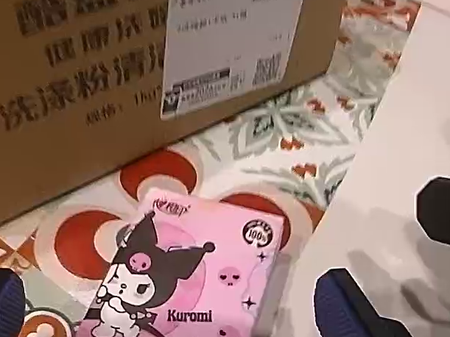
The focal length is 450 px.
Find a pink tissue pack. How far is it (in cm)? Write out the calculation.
Location: (168, 324)
Opposite edges: (106, 275), (255, 323)
Size in the image = √((255 - 106)² + (323 - 275)²) = 157 px
Actual size ≈ 4.9 cm
Distance from the camera = focal length · actual size / size in the image = 450 · 4.9 / 157 = 14.0 cm
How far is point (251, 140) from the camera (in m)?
0.217
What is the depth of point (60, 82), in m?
0.153
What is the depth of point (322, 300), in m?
0.109
